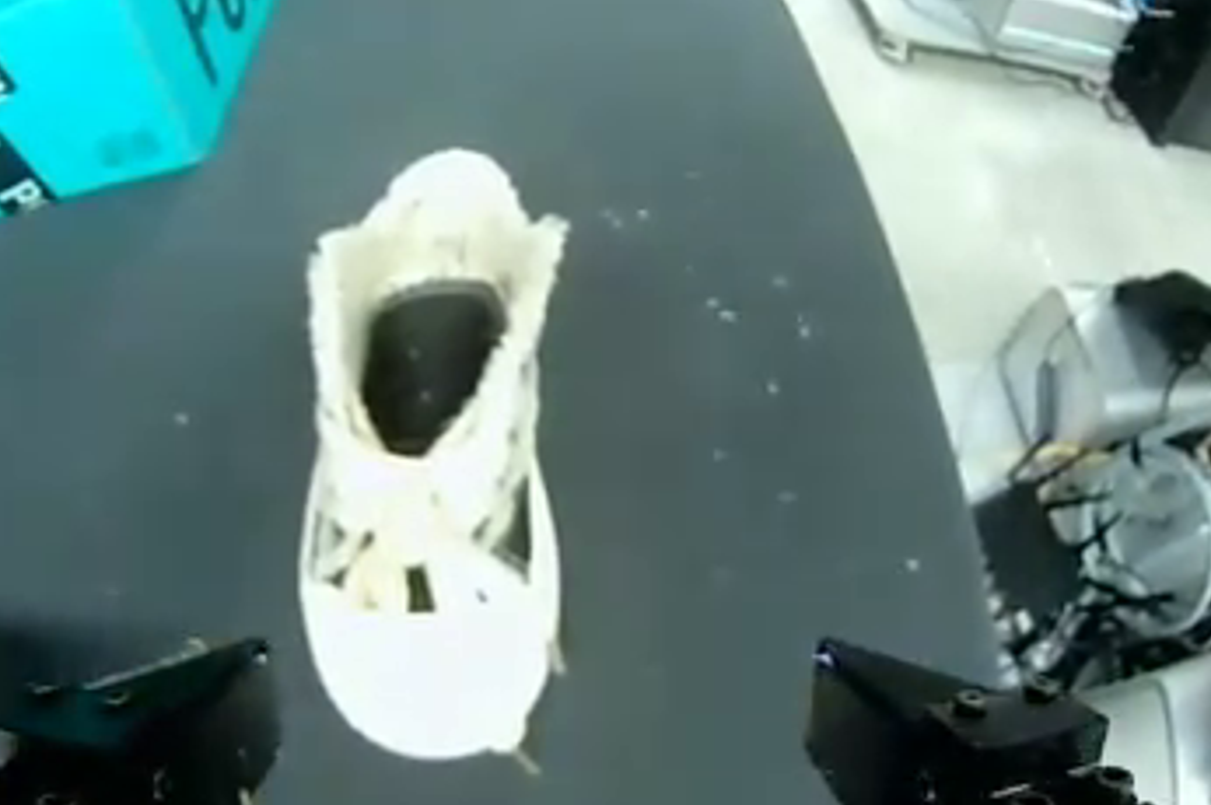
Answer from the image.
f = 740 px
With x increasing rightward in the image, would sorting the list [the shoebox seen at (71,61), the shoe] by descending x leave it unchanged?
no

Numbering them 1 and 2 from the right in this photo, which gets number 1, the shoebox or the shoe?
the shoe

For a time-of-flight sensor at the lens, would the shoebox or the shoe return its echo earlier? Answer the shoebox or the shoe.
the shoe

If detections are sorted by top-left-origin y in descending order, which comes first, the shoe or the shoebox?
the shoe

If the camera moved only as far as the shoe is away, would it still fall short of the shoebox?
yes

